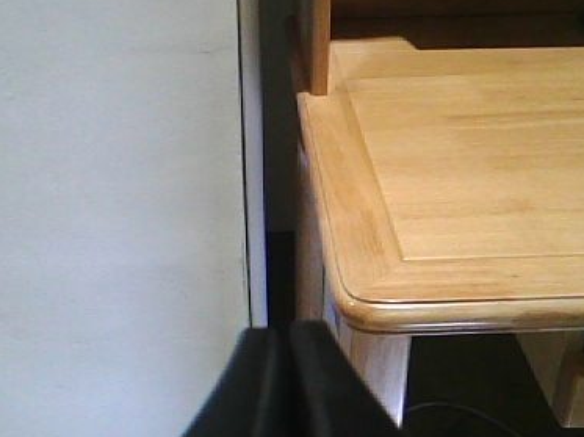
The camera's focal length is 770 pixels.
### what is distance of pixel (550, 119) to the camera
1) 25.7 inches
2) 16.1 inches
1

### Between pixel (453, 249) and pixel (467, 101), which is further from where the shot was taken?
1) pixel (467, 101)
2) pixel (453, 249)
1

### distance camera pixel (497, 46)
1) 31.6 inches
2) 172.5 inches
3) 55.7 inches
4) 98.0 inches
1

